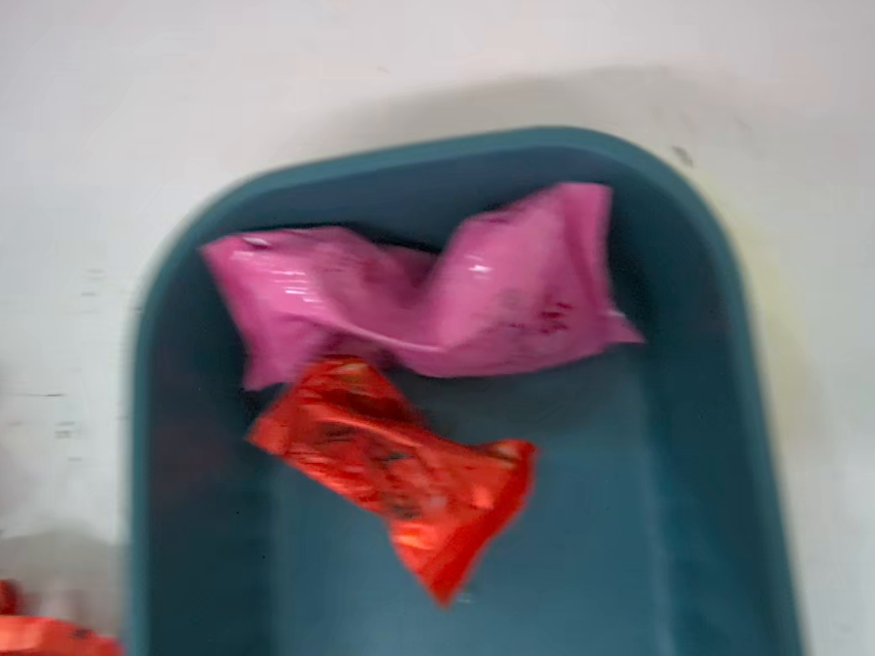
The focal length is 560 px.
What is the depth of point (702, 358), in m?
0.166
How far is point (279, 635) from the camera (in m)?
0.211
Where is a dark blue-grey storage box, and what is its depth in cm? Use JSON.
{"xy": [633, 570], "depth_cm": 19.8}
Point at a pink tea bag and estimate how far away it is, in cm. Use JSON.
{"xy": [498, 308], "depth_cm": 16.5}
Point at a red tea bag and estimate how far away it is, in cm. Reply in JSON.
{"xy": [342, 424], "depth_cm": 18.5}
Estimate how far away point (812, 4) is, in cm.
22.0
